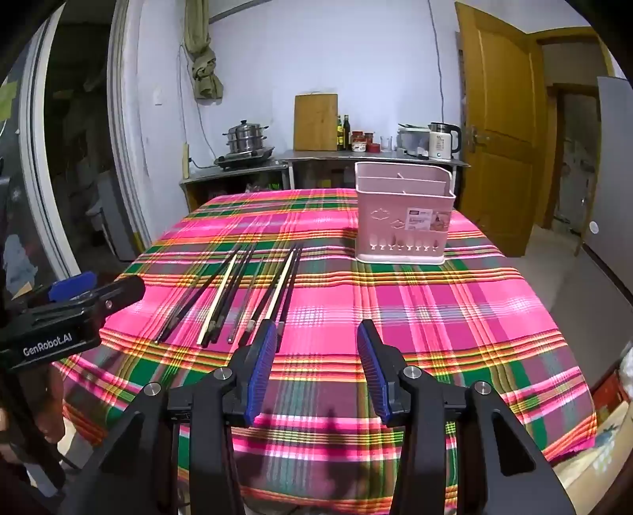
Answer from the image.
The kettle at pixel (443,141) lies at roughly 1.15m from the camera.
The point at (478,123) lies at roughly 1.11m from the camera.
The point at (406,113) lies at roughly 1.46m from the camera.
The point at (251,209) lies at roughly 0.63m from the camera.
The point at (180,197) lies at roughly 1.40m from the camera.
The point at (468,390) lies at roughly 0.07m from the camera.
